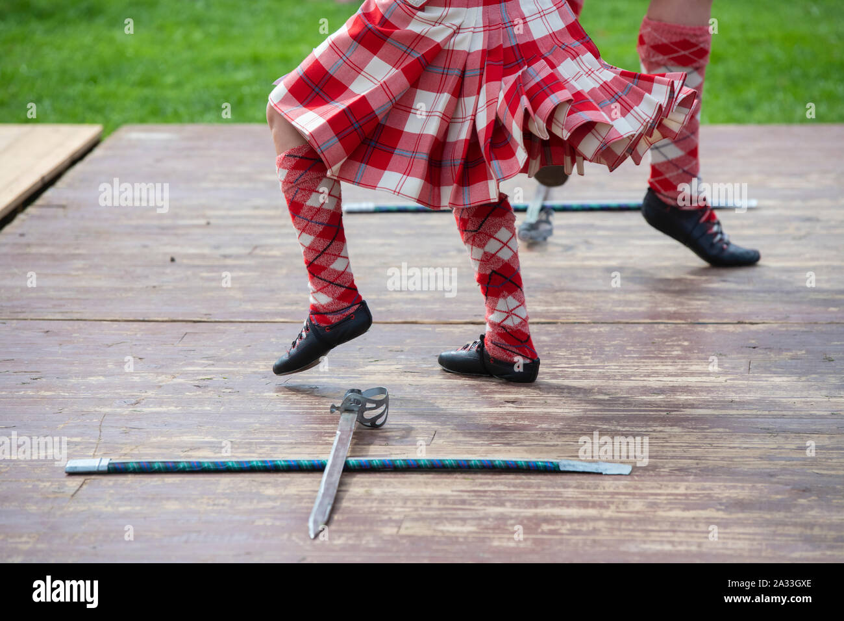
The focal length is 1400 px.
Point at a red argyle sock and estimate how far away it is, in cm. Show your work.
Location: (683, 147)
Edge pixels: (674, 24), (680, 204)
Span in the image = √((680 − 674)² + (204 − 24)²) = 180 px
Actual span ≈ 39.9 cm
Distance from the camera = focal length × actual span / span in the image = 1400 × 39.9 / 180 = 310.3 cm
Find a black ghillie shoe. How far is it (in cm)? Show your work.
Location: (696, 232)
Edge pixels: (642, 201), (752, 264)
Span in the image = √((752 − 642)² + (264 − 201)²) = 127 px
Actual span ≈ 28.7 cm
Distance from the camera = focal length × actual span / span in the image = 1400 × 28.7 / 127 = 316.4 cm
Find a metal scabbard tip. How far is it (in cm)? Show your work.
Location: (593, 467)
Edge pixels: (557, 464), (632, 469)
Span in the image = √((632 − 557)² + (469 − 464)²) = 75 px
Actual span ≈ 12.6 cm
Distance from the camera = focal length × actual span / span in the image = 1400 × 12.6 / 75 = 235.2 cm
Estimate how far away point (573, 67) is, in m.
2.428
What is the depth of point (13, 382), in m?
2.673
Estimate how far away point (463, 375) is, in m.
2.685
